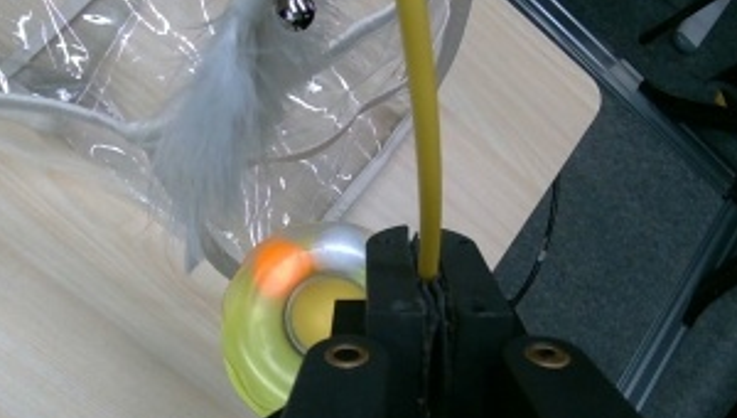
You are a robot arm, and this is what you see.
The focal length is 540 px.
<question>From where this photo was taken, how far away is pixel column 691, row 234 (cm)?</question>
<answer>124 centimeters.</answer>
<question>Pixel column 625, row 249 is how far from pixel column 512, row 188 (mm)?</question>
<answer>877 millimeters.</answer>
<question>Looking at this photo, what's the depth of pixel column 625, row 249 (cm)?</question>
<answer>119 centimeters.</answer>
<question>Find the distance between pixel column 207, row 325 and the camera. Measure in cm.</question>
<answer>37 centimeters.</answer>
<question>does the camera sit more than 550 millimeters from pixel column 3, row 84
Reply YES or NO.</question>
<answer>NO.</answer>
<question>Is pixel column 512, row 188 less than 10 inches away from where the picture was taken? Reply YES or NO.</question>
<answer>NO.</answer>
